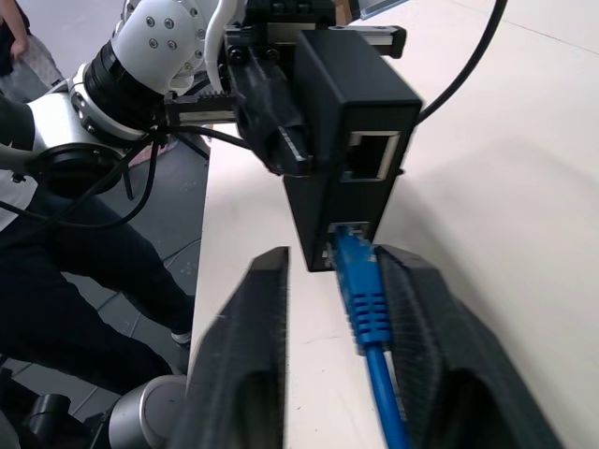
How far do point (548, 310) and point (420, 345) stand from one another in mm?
157

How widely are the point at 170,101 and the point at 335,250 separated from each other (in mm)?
97

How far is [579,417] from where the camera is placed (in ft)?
0.486

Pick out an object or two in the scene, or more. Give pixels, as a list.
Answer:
- blue Ethernet cable (364, 299)

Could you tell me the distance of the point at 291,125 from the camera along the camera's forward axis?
0.106 m

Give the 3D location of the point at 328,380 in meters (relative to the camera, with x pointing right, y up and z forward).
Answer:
(0.018, -0.083, 0.196)

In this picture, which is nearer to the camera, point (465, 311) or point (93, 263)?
point (465, 311)

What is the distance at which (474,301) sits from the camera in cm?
19.8

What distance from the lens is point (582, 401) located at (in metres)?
0.151

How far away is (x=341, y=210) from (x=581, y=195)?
0.630ft

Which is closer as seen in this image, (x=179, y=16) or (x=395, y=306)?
(x=395, y=306)

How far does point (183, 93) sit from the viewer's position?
0.865 ft

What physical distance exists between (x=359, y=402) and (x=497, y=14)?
0.231 metres

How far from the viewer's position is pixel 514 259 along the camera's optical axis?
20.6 centimetres

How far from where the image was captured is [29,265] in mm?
683

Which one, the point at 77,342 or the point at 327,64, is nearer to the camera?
the point at 327,64

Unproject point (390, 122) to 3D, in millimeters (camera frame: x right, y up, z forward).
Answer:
(24, 25, 92)

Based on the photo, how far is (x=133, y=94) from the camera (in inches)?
9.59
